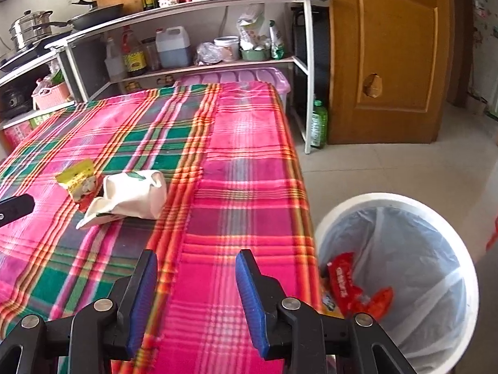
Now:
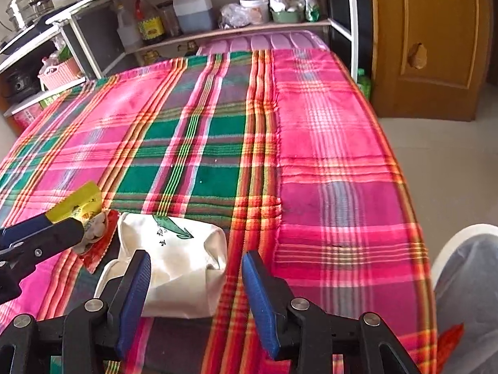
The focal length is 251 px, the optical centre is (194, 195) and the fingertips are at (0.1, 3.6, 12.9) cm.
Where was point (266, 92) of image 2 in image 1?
[209, 112]
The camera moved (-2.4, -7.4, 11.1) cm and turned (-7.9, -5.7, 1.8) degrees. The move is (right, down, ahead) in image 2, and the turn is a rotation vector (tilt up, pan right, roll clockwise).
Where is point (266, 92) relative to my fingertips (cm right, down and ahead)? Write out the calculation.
In image 1: (209, 112)
Lens distortion: too large to triangulate
Depth by eye ~ 26.3 cm
Right of the camera ~ 8.3 cm
Down from the camera ~ -11.8 cm
From the fingertips = (right, down, depth) - fingertips = (8.3, -11.8, 26.3) - (0.1, 3.6, 12.9) = (8.2, -15.4, 13.4) cm
Between the fingers? no
